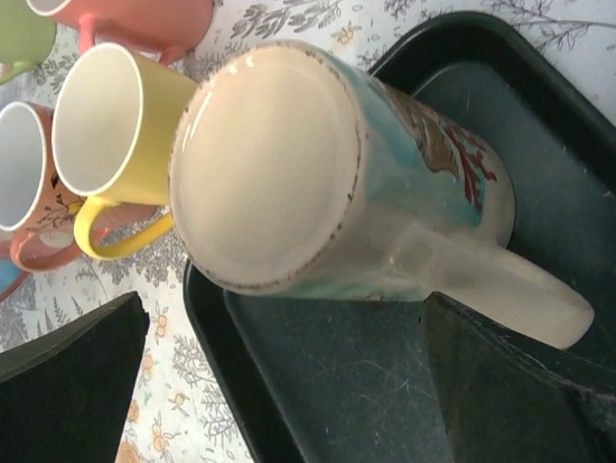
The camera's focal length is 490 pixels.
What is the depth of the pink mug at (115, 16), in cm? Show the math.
True span: about 11.2 cm
Edge pixels: (44, 16), (212, 16)
Span in the image = 212 - 44 = 168 px
Distance = focal length * true span / span in the image = 490 * 11.2 / 168 = 32.7 cm
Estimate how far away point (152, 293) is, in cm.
37.4
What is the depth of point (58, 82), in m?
0.47
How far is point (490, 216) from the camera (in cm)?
19.3
